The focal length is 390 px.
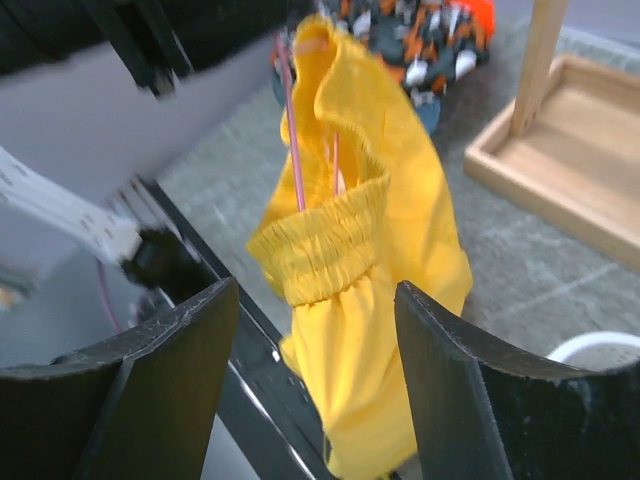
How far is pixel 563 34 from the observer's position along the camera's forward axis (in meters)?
0.678

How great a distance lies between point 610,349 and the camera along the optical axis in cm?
38.9

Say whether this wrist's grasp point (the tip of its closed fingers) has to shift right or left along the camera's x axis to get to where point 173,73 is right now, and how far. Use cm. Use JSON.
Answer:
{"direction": "left", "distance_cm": 7.7}

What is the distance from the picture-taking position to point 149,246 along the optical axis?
544 millimetres

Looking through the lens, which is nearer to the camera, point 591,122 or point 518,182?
point 518,182

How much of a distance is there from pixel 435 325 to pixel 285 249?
0.146 m

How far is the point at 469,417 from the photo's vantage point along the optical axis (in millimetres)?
67

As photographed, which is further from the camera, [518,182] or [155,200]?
[155,200]

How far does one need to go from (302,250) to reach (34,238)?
762 millimetres

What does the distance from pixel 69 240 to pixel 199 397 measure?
853mm

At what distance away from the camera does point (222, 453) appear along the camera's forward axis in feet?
1.720

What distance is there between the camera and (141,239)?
538 millimetres

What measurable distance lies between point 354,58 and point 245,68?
536 mm

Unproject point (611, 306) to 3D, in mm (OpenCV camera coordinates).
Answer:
(344, 83, 471)

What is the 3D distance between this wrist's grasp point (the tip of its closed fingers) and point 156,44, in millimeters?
148

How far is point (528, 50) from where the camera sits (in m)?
0.474

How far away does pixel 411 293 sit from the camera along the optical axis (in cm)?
12.3

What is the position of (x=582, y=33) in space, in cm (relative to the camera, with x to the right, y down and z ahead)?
(43.7, -35.1, 66.8)

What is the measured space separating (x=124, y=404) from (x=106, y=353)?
13 mm

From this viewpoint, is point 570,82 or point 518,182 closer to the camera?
point 518,182

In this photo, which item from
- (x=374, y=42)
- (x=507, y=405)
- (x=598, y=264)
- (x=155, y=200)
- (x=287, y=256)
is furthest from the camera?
(x=155, y=200)

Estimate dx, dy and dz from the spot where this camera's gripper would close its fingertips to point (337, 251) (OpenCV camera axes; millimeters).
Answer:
(11, -10, 88)

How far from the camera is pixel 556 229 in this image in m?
0.531

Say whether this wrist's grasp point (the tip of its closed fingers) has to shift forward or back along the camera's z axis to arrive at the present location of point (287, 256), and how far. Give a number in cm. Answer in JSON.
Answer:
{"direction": "forward", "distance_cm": 8.2}

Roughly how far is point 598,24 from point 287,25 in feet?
2.231

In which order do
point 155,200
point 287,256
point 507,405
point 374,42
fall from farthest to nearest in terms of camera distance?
point 155,200, point 374,42, point 287,256, point 507,405

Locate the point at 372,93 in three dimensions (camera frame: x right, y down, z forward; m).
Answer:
(0.043, -0.139, 0.379)
